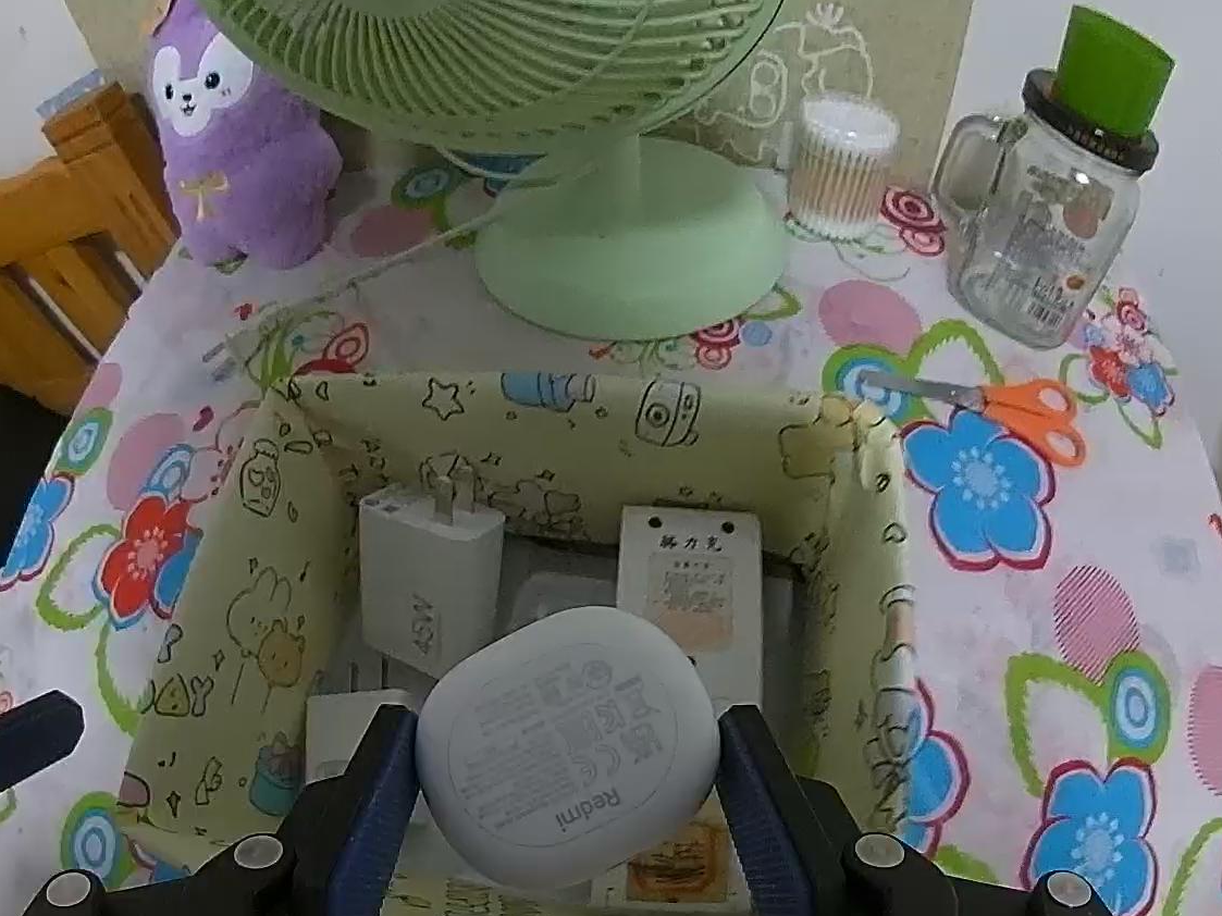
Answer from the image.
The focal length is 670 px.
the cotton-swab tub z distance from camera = 0.296 m
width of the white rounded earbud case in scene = 0.051 m
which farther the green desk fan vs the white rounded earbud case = The green desk fan
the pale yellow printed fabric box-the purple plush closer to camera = The pale yellow printed fabric box
